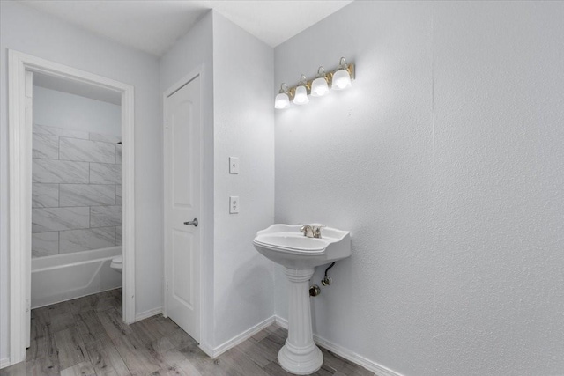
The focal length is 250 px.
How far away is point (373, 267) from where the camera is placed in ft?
5.02

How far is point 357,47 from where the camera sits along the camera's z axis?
1610 mm

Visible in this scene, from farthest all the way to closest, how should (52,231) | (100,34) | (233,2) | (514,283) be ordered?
(52,231) > (100,34) > (233,2) > (514,283)

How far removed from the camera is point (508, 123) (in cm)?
112

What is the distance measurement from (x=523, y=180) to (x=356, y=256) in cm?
90

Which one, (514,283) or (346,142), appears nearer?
(514,283)

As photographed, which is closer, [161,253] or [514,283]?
[514,283]

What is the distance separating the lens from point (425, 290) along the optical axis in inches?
52.7

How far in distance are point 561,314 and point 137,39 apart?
3.03m

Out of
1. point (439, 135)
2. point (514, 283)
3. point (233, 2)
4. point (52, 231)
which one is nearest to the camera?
point (514, 283)

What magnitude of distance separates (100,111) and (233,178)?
8.07ft

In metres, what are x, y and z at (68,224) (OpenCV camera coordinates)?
(-2.39, 0.41, 2.83)

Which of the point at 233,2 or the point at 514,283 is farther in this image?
the point at 233,2

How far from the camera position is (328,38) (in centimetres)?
176

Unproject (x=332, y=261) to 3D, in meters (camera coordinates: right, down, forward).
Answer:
(0.30, 0.43, 1.48)

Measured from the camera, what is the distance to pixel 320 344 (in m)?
1.78

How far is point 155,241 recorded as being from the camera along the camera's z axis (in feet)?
7.41

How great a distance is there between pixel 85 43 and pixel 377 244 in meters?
2.56

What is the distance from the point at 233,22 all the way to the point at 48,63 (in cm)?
131

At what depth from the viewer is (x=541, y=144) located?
1046 mm

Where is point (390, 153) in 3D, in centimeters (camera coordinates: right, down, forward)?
(63, -20, 146)

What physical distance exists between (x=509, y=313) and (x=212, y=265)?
5.20 ft

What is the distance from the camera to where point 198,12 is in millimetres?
1750
